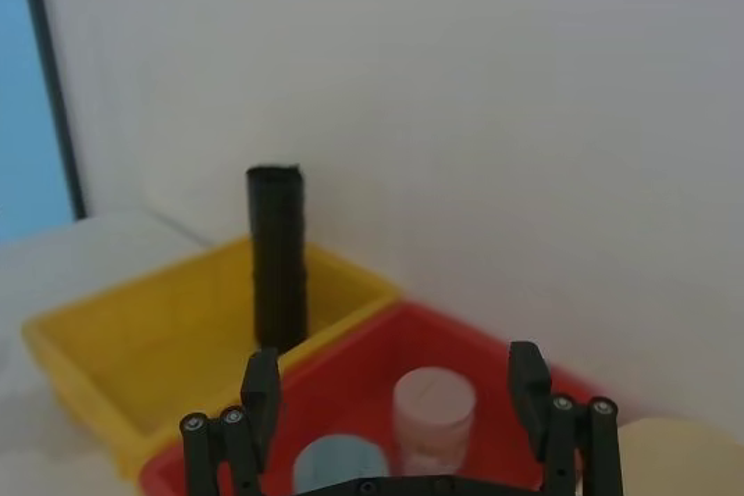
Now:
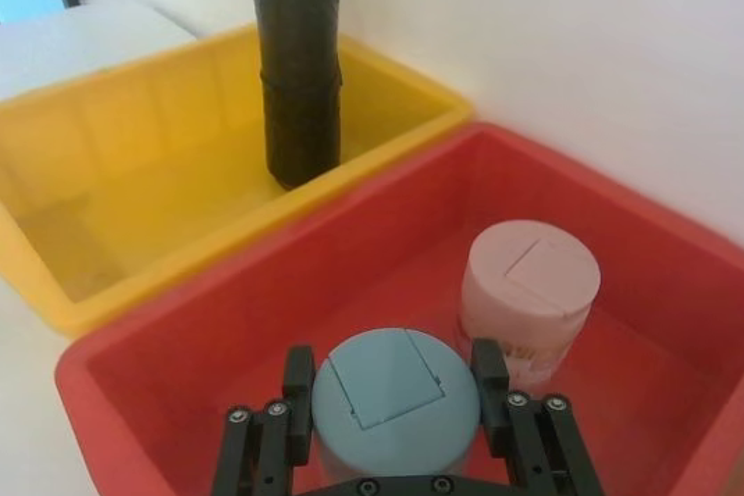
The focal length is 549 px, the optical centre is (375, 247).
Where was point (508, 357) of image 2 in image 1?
[421, 454]
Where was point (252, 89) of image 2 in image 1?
[240, 281]
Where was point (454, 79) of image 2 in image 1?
[384, 273]
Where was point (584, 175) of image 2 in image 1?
[471, 335]
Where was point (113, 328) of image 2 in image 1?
[174, 451]
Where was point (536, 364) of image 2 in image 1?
[442, 460]
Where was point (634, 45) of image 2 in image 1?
[488, 255]
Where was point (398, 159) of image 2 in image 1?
[349, 331]
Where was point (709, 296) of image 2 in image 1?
hidden
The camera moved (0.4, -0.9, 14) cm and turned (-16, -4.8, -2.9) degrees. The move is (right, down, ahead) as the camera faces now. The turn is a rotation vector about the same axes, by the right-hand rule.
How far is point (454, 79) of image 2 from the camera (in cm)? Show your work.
In image 1: (384, 273)
Lens distortion: small
Without the rotation = (384, 273) rotated by (16, 4.8, 2.9) degrees = (434, 119)
Shift in y = 119 − 79 = 40 px
Pixels from centre = 119 − 247 = -128 px
Depth = (focal length × move down − pixels from centre × move ahead) / shift = (549 × (-0.9) − (-128) × 14) / 40 = (-494.1 − (-1792)) / 40 = 1297.9 / 40 = 32.4 cm
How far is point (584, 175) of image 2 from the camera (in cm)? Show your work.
In image 1: (471, 335)
Lens distortion: small
Without the rotation = (471, 335) rotated by (16, 4.8, 2.9) degrees = (518, 187)
Shift in x = 518 − 584 = -66 px
Pixels from centre = 518 − 375 = 143 px
Depth = (focal length × move right − pixels from centre × move ahead) / shift = (549 × 0.4 − 143 × 14) / (-66) = (219.6 − 2002) / (-66) = -1782.4 / (-66) = 27.0 cm
